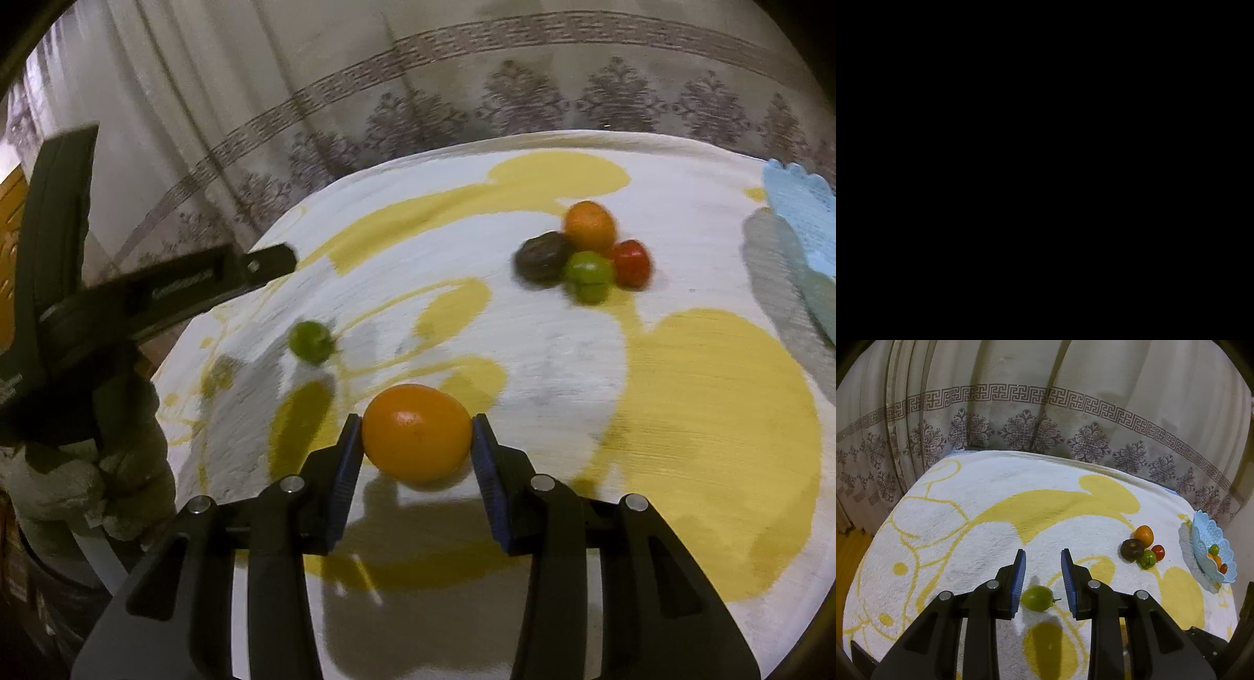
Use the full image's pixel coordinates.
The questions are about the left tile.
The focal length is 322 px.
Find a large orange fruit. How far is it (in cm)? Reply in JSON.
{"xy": [417, 432], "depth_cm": 10.7}
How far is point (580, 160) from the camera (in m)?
0.275
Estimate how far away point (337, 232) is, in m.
0.319
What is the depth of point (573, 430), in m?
0.130
